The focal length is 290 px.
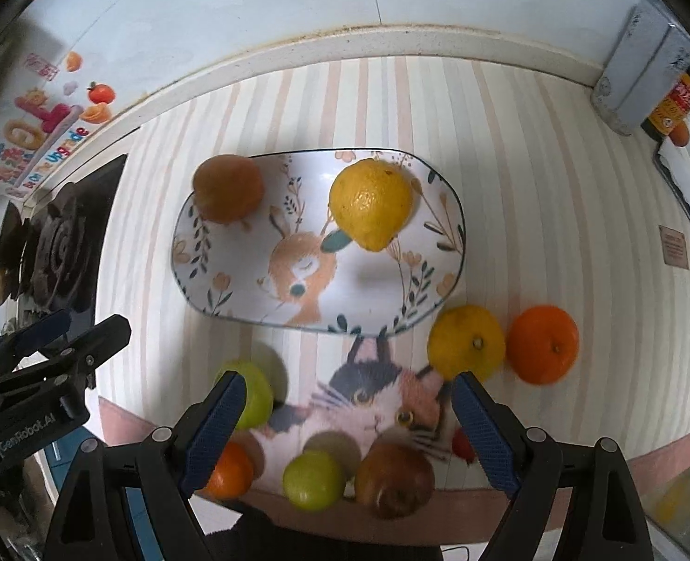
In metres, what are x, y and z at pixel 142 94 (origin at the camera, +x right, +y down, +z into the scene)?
(-0.331, -0.313, 0.310)

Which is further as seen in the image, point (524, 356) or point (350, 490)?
point (350, 490)

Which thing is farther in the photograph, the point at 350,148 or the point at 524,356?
the point at 350,148

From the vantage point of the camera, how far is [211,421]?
0.077 meters

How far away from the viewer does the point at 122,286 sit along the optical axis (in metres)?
0.312

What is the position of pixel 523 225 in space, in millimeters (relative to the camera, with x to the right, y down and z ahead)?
(161, -52, 221)

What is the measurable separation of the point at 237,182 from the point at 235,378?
17.7 centimetres

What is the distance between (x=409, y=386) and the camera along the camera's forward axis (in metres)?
0.223

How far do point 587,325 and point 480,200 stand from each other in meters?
0.157

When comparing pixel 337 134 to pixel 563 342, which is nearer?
pixel 563 342

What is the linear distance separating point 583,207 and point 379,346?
0.250 meters

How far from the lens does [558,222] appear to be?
214 millimetres

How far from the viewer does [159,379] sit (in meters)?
0.277

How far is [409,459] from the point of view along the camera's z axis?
0.180 metres

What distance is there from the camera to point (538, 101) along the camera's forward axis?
23.3cm

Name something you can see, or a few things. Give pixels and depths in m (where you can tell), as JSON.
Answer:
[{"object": "cat-print mat", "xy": [377, 399], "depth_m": 0.227}, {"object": "brown round fruit", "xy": [228, 189], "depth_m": 0.219}, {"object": "dark bottle", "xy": [676, 103]}, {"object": "yellow citrus", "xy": [371, 203], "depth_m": 0.188}, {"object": "yellow fruit", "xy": [466, 347], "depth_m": 0.167}, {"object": "small red fruit", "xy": [464, 446]}]

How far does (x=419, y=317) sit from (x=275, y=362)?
0.135m

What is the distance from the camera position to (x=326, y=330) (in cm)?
21.5
